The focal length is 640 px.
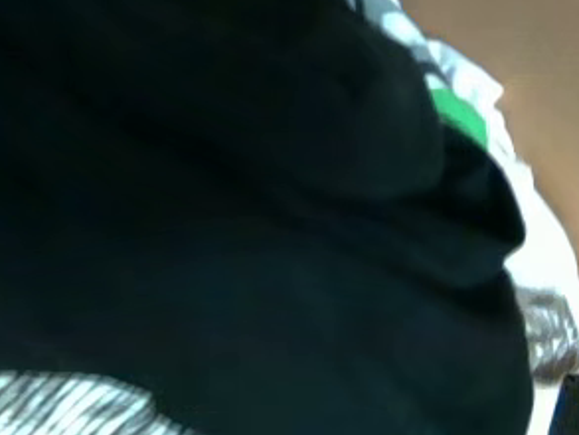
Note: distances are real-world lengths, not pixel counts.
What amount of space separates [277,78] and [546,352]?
145mm

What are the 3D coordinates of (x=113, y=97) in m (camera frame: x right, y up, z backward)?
(-0.061, 0.041, -0.217)

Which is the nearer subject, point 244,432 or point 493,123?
point 244,432

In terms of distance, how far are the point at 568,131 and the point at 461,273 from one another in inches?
2.70

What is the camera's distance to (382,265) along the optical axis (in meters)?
0.22

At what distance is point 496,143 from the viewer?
261mm

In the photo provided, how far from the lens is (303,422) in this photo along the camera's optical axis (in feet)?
0.70

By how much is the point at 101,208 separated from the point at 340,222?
0.08 metres

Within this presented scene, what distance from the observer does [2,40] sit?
0.21 metres

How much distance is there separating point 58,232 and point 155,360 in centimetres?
5.2

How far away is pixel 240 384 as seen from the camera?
0.21 metres

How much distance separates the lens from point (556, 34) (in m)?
0.23

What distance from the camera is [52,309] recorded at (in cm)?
19.9

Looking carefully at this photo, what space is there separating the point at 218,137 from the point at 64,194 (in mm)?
55

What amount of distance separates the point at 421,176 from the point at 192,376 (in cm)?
10.5

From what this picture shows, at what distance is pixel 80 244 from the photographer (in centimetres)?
20.2

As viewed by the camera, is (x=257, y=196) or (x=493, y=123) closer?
(x=257, y=196)

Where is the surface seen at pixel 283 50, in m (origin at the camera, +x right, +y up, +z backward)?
(-0.002, 0.061, -0.232)

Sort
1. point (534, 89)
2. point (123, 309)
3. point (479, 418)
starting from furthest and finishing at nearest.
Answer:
point (534, 89), point (479, 418), point (123, 309)

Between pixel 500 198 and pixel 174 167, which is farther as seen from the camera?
pixel 500 198

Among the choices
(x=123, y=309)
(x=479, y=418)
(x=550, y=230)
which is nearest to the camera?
(x=123, y=309)

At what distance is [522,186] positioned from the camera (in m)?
0.26

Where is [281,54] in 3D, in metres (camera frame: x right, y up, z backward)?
(-0.003, 0.059, -0.231)
